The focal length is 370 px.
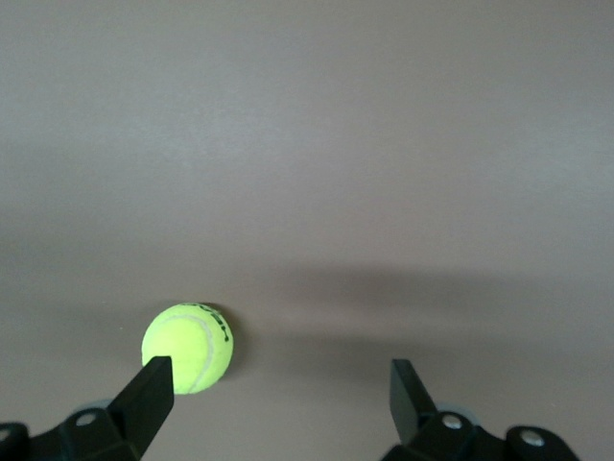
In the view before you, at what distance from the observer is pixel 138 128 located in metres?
0.295

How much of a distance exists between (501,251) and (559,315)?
73 millimetres

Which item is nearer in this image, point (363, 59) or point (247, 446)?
point (363, 59)

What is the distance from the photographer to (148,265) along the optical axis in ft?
0.993

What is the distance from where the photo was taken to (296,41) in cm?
28.8

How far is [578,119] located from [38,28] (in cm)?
43.2

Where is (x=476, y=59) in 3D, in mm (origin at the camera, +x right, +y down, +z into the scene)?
(130, -135, 287)

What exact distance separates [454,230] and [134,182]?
10.25 inches

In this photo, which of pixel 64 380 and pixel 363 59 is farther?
pixel 64 380

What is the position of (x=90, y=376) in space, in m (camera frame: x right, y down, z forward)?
(-0.187, 0.124, 0.314)

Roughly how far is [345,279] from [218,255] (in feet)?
0.344

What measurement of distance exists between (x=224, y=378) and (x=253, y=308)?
0.065m

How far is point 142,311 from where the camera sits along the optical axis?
0.305 meters

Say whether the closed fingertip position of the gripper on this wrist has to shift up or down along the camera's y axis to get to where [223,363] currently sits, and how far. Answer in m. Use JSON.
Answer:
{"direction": "down", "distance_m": 0.040}

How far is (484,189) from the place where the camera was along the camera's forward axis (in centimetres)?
29.5

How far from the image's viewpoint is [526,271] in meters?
0.299

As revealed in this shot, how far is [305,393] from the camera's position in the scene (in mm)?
308

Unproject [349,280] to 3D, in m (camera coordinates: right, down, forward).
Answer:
(0.033, 0.039, 0.302)

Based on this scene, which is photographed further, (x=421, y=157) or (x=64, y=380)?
(x=64, y=380)

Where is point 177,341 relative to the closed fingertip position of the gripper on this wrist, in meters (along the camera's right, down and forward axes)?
(-0.084, 0.019, 0.104)

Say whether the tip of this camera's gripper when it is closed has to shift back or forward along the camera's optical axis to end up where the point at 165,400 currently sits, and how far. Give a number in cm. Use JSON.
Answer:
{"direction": "back", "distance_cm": 2.1}

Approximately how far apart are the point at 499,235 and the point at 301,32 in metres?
0.225

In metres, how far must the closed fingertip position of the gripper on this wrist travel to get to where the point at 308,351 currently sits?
0.148

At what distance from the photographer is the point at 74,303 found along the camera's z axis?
310mm

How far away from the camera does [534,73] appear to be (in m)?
0.288
